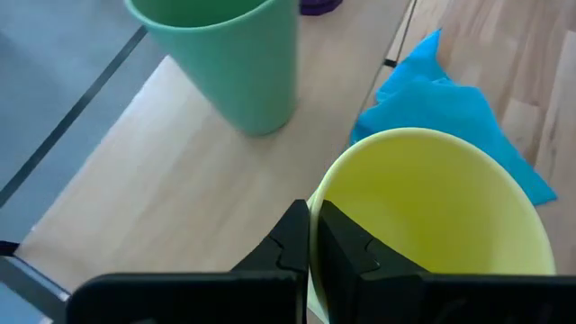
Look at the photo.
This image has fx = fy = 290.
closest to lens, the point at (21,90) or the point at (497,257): point at (497,257)
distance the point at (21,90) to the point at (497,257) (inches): 88.7
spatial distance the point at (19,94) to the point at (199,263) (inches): 82.1
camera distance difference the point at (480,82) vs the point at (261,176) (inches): 7.0
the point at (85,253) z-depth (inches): 8.6
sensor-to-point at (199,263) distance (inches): 8.0
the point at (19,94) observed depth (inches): 63.8
